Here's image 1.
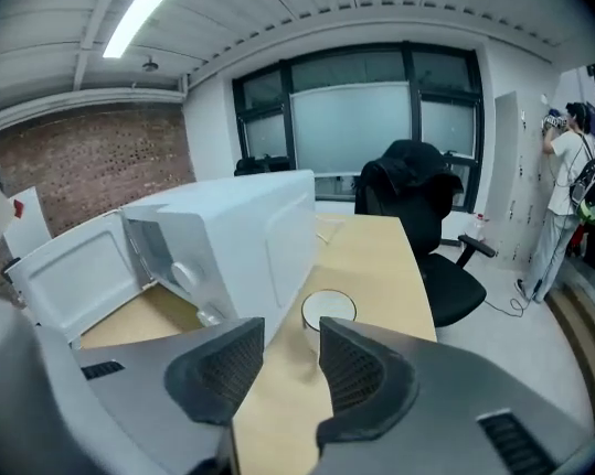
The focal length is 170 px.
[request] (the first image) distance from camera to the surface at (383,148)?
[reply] 196 cm.
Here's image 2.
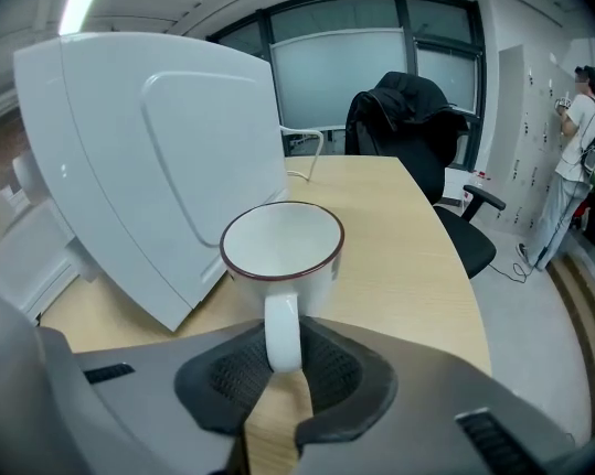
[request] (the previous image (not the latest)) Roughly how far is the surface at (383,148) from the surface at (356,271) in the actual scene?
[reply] 224 cm.
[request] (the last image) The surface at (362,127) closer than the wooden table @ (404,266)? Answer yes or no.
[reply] No.
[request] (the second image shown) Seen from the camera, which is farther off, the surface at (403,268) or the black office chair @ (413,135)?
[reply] The black office chair @ (413,135).
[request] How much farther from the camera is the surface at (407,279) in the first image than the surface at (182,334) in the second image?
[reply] 21 cm.
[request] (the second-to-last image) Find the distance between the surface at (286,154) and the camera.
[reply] 250 cm.
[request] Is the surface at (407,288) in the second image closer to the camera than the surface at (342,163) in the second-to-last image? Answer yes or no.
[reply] Yes.
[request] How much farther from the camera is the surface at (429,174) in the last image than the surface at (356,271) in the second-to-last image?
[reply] 28 cm.
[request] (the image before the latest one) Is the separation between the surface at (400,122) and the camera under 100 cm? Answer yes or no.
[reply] No.
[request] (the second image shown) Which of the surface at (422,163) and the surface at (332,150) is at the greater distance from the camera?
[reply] The surface at (332,150).
